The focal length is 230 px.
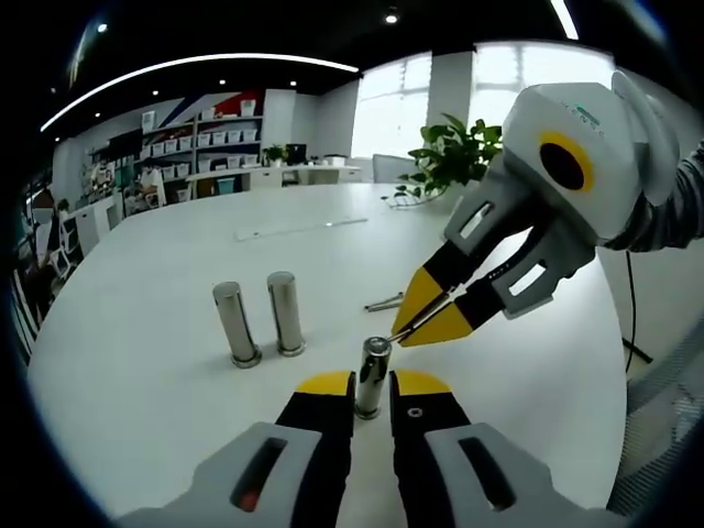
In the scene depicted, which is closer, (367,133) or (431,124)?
(431,124)

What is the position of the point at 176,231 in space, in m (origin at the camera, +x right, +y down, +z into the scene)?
(-0.431, -0.086, 0.391)

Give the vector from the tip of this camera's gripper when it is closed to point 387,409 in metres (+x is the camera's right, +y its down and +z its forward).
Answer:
(0.010, 0.034, 0.018)

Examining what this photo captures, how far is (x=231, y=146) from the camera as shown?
12.200 ft

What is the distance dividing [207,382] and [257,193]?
0.85 meters

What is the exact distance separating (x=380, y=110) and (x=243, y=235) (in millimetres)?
4135

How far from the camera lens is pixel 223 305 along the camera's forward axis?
125 mm

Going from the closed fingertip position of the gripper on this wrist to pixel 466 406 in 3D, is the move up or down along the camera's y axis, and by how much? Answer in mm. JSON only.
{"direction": "down", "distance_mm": 39}

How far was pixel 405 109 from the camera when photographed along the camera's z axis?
3011 mm

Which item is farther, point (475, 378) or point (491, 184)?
point (475, 378)

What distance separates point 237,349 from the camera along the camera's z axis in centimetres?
14.3

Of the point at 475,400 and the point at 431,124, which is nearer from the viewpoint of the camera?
the point at 475,400

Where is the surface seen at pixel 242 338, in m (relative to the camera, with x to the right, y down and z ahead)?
(-0.087, 0.048, 0.142)

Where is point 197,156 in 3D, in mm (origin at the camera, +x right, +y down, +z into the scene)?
(-3404, -2265, 3338)

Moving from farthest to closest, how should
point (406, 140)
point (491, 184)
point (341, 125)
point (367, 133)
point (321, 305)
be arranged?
point (341, 125) → point (367, 133) → point (406, 140) → point (321, 305) → point (491, 184)

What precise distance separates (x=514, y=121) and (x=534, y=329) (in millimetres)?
237

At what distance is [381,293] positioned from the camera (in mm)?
264

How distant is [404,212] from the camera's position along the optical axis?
65.3 cm

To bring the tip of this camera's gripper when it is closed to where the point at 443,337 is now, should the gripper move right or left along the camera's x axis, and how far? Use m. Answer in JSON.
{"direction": "right", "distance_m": 0.041}

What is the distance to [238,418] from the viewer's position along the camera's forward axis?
109 mm

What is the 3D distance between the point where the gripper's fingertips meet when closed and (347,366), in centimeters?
5.5

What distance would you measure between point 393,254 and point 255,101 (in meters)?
5.64

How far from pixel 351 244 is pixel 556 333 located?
1.105ft

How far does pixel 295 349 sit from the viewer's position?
16.9cm

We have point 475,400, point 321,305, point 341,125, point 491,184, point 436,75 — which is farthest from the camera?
point 341,125

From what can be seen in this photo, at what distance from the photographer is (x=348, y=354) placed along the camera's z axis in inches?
6.96

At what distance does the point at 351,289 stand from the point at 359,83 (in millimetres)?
5107
